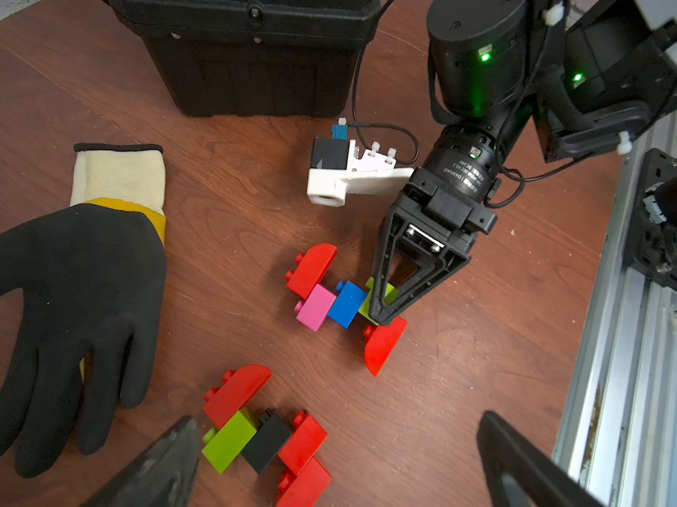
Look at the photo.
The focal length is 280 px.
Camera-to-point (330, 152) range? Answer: approximately 9.5 in
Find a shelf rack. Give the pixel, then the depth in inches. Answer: There isn't a shelf rack in this view.
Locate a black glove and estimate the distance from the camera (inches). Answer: (64, 298), 8.7 in
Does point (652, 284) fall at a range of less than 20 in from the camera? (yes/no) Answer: yes
